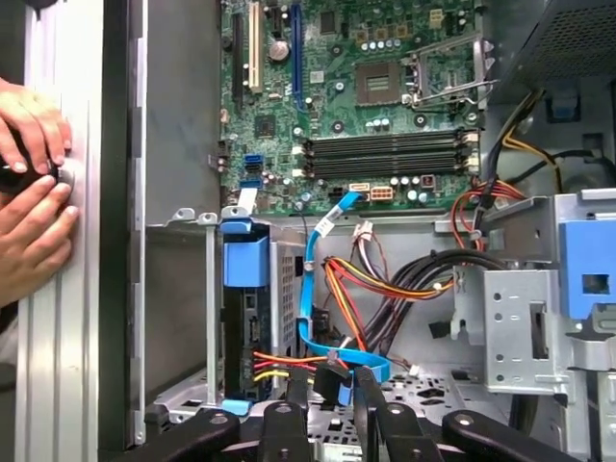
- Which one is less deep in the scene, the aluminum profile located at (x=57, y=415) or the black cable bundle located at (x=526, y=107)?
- the black cable bundle
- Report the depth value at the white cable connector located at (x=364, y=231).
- 0.347 m
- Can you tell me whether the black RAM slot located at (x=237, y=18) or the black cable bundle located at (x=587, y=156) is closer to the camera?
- the black cable bundle
